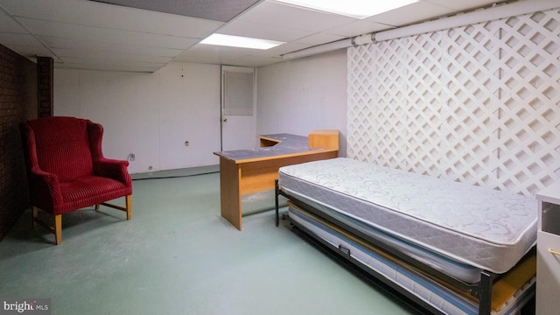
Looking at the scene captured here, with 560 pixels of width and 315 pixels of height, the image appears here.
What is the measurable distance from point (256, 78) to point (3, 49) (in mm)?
3906

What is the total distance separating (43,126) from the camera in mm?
3039

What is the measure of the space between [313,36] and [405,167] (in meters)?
1.70

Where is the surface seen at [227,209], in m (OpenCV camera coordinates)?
(-0.54, 0.54, 3.17)

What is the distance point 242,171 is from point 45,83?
2.42 metres

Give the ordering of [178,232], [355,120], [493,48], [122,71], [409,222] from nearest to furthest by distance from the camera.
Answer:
1. [409,222]
2. [493,48]
3. [178,232]
4. [355,120]
5. [122,71]

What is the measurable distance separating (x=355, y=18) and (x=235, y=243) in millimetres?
2217

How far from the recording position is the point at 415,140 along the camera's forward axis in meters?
2.86

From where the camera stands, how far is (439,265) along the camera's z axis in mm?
1571

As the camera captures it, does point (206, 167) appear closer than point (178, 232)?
No

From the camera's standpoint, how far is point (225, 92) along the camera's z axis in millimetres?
5922

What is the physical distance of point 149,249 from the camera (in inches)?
100

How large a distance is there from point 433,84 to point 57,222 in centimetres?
347

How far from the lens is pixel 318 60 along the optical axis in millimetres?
4297

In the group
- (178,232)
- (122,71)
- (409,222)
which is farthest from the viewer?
(122,71)

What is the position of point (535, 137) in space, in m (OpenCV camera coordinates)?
(1.74, -0.13, 2.06)

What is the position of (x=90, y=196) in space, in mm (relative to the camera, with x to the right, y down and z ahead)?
(-1745, 359, 2801)

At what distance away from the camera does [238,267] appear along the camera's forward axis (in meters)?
2.28

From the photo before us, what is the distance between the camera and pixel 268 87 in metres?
5.70

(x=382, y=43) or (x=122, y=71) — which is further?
(x=122, y=71)

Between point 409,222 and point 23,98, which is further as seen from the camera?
point 23,98

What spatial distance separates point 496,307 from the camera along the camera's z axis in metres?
1.40

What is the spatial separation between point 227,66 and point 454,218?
201 inches
